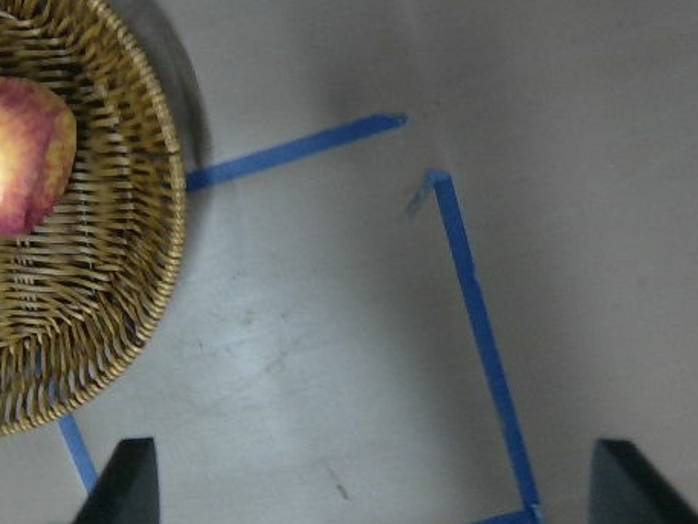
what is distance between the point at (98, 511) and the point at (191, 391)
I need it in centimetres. 27.7 centimetres
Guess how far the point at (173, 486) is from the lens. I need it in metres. 0.404 metres
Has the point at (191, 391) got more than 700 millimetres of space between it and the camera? Nope
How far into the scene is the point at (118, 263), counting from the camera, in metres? 0.362 metres
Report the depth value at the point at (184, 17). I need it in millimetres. 339 millimetres
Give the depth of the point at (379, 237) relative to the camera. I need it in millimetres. 372 millimetres
